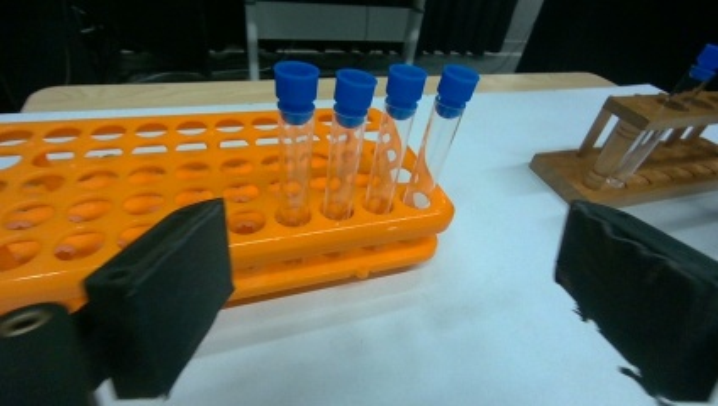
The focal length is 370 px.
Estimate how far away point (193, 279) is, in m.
0.07
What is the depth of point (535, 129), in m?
0.40
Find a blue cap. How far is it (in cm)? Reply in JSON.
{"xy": [295, 73], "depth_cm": 13.5}
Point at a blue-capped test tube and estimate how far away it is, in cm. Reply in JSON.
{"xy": [459, 78], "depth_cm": 15.6}
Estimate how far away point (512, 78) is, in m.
0.57
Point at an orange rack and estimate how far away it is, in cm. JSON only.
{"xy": [100, 173], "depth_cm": 19.0}
